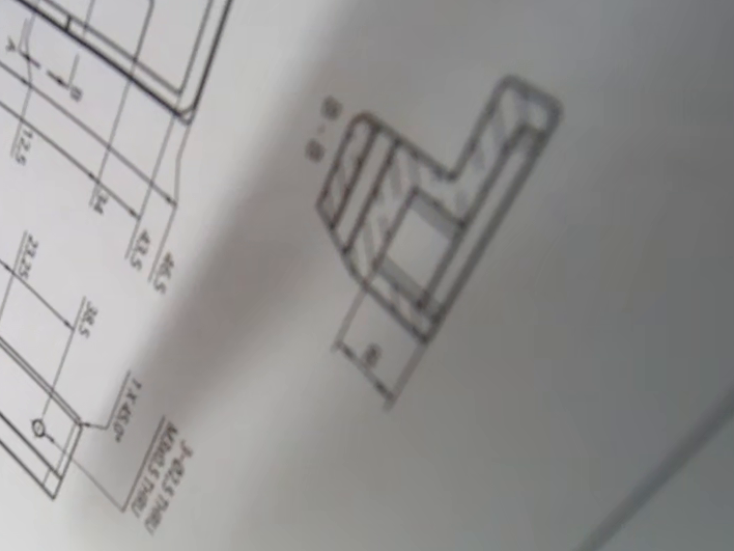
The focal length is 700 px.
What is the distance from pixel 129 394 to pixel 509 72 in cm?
5.6

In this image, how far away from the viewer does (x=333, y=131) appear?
0.217 feet

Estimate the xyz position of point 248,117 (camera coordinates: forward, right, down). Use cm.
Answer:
(7.3, -1.2, -1.5)

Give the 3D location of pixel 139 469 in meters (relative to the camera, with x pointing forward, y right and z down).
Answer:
(0.088, -0.029, 0.024)

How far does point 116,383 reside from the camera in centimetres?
8.7

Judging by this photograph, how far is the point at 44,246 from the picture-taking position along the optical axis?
88 millimetres

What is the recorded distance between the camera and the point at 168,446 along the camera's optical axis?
86mm

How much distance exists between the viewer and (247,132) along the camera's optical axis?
7.3 cm

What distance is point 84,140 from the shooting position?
0.275 ft

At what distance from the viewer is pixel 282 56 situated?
0.069m

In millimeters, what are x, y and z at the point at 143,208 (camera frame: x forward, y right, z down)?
(85, -27, -8)

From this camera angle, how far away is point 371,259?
0.066 meters

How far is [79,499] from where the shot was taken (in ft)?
0.295
